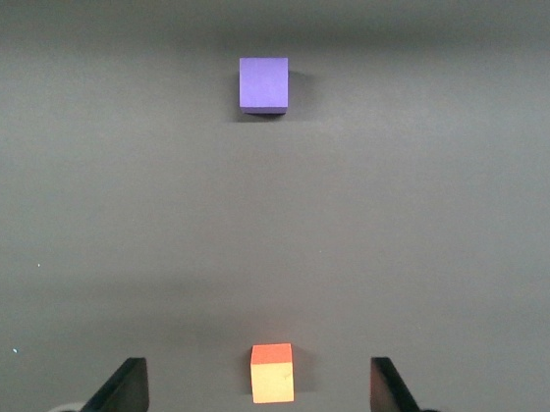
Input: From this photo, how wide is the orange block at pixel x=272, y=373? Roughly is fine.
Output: 62 millimetres
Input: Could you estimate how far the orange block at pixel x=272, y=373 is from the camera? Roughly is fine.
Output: 555 millimetres
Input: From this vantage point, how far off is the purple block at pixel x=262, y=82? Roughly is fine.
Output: 486 millimetres
